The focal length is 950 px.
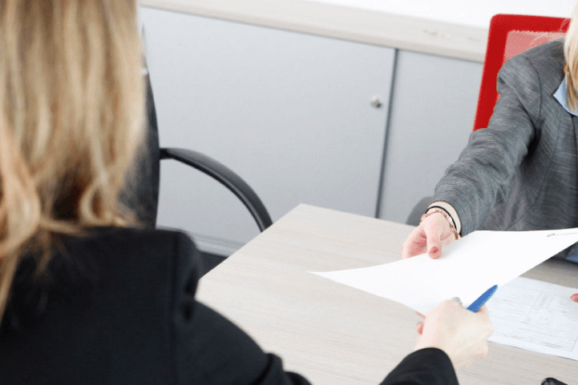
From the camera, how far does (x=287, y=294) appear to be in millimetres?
1606

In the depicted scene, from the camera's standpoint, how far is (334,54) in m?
3.05

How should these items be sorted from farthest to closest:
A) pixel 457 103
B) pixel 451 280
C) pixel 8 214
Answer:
pixel 457 103, pixel 451 280, pixel 8 214

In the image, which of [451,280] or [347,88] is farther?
[347,88]

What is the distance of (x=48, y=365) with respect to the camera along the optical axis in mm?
645

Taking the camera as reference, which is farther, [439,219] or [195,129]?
[195,129]

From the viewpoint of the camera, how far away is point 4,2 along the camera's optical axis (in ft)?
2.16

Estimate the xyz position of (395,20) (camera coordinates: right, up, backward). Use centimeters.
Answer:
(38, 61, -337)

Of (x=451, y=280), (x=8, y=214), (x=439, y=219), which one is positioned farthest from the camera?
(x=439, y=219)

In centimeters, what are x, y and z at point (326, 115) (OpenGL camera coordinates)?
(12, 25, -312)

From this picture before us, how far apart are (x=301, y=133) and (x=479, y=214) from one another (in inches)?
62.0

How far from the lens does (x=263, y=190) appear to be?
128 inches

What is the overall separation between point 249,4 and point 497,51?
1398 millimetres

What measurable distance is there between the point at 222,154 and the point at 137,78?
2524mm

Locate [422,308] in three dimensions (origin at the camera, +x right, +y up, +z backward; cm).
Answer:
(16, -14, -116)

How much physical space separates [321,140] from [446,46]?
0.51 meters

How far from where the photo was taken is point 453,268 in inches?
48.6

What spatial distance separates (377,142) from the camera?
3100 millimetres

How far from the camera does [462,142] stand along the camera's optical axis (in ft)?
9.96

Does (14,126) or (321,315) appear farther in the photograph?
(321,315)

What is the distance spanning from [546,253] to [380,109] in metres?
1.92

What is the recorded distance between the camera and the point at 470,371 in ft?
4.55

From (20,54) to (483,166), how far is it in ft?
3.97
